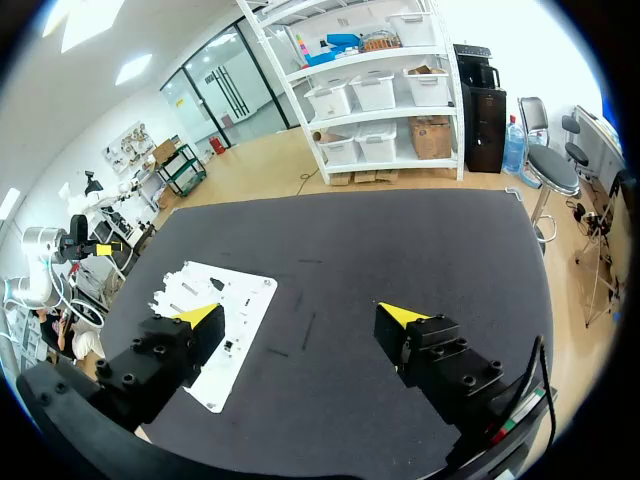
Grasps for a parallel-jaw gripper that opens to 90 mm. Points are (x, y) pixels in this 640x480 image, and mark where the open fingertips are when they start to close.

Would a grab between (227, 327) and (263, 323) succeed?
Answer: No

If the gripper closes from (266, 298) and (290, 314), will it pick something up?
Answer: No

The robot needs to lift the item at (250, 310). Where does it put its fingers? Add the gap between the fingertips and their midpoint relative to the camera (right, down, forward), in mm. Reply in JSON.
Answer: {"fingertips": [[238, 313], [276, 304]], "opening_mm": 74, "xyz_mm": [-83, 122, 320]}

